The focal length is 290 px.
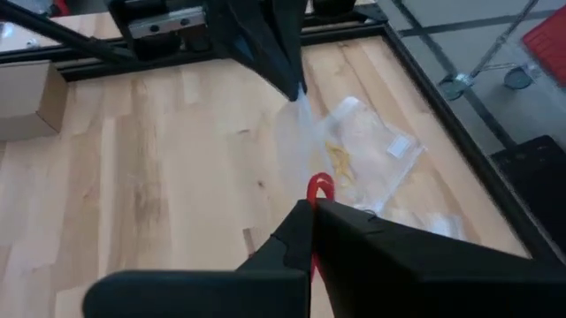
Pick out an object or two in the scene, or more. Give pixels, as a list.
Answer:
- red rubber band (318, 187)

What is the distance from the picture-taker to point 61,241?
1.163 ft

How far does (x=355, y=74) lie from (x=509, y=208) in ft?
1.059

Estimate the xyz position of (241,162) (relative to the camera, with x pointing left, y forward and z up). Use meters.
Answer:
(0.063, 0.425, -0.004)

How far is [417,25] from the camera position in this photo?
5.993 feet

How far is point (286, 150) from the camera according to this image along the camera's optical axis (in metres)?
0.440

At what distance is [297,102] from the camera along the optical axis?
0.601ft

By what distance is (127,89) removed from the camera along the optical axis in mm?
485

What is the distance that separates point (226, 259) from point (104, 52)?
388 millimetres

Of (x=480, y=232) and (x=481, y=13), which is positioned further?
(x=481, y=13)

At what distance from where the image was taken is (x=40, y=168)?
0.403m

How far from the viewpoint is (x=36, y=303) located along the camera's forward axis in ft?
1.050

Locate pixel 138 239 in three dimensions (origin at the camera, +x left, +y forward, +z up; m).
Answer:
(0.185, 0.361, -0.101)

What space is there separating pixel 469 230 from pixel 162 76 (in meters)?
0.543

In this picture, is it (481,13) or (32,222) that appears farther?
(481,13)

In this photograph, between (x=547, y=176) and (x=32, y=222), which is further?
(x=547, y=176)

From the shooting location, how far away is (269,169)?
1.384ft

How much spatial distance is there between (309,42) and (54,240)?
20.38 inches
